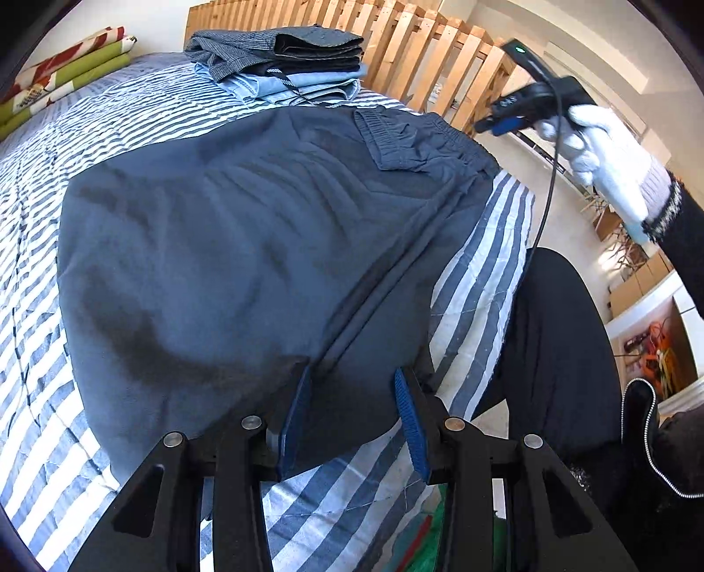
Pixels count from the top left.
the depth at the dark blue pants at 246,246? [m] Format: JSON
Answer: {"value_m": 0.140}
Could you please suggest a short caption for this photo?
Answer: Robotic grippers tackle the laundry on a striped bedspread.
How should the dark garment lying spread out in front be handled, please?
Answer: Grip the fabric gently by its edges and smooth out the wrinkles before folding it over.
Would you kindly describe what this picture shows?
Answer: A dark garment with a gathered waistband lies on a blue and white striped bed cover near a stack of folded clothes, with black grippers in front and a white-gloved hand holding a black device on the right.
